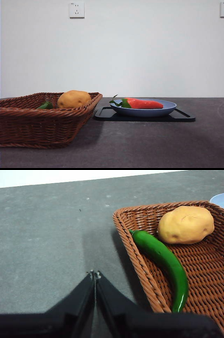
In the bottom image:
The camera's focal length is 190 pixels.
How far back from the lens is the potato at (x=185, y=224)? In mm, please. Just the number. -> 292
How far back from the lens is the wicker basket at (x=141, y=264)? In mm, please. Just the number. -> 225
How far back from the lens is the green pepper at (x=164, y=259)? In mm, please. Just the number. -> 262
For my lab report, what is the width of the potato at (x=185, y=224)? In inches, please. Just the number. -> 3.4
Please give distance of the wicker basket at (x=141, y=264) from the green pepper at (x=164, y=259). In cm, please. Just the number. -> 5.5
